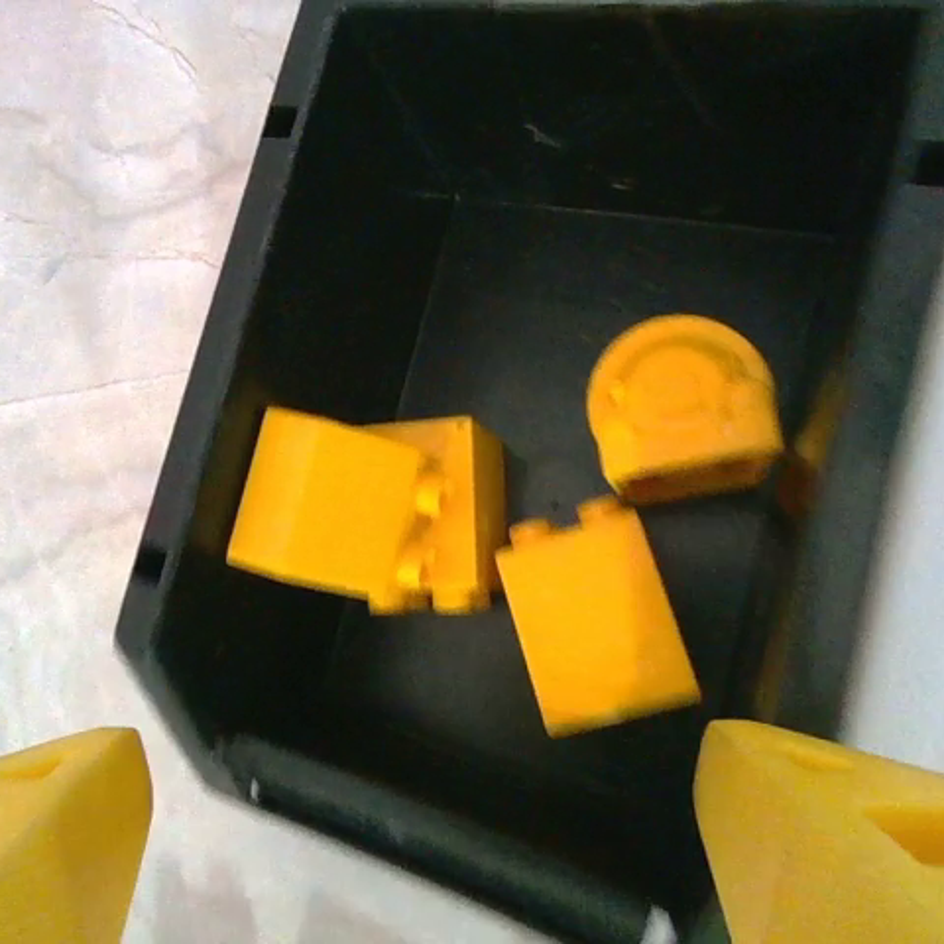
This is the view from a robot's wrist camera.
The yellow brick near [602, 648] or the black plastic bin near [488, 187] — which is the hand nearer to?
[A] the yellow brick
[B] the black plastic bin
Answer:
[A] the yellow brick
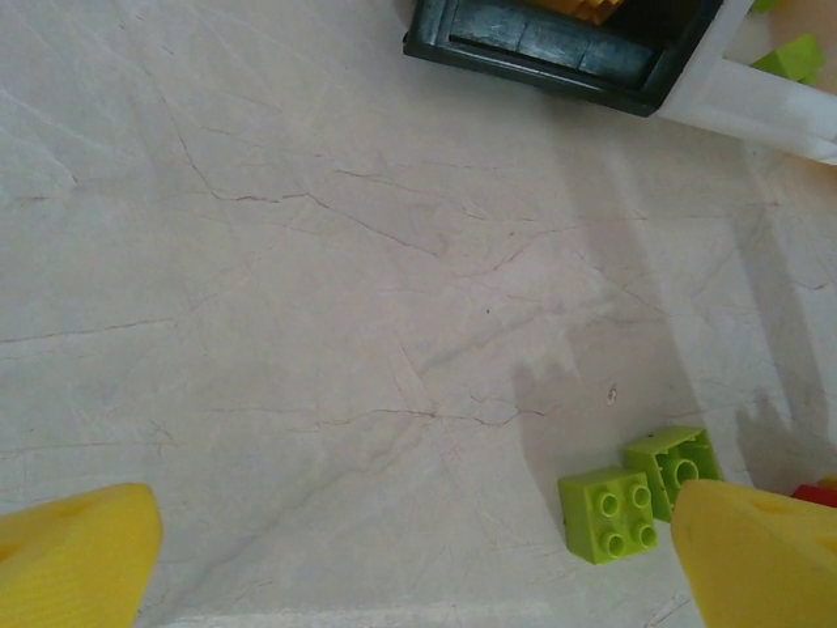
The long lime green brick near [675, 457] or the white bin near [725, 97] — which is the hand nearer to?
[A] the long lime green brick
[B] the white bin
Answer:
[A] the long lime green brick
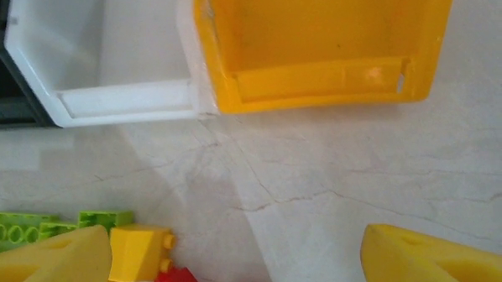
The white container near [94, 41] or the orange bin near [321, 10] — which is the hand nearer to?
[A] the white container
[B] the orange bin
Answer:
[B] the orange bin
